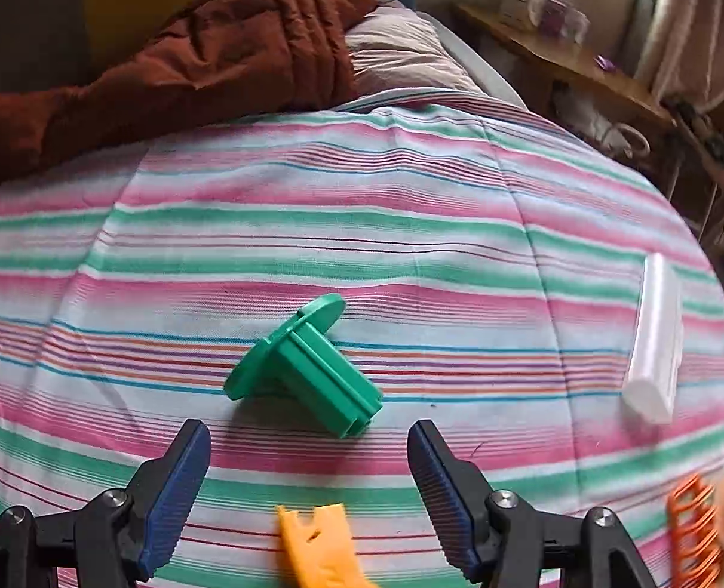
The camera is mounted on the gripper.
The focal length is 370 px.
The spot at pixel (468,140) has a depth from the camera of 349mm.
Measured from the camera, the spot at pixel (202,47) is 309mm away.
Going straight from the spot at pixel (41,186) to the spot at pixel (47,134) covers 58mm.
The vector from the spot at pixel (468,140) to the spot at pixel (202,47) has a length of 302mm.
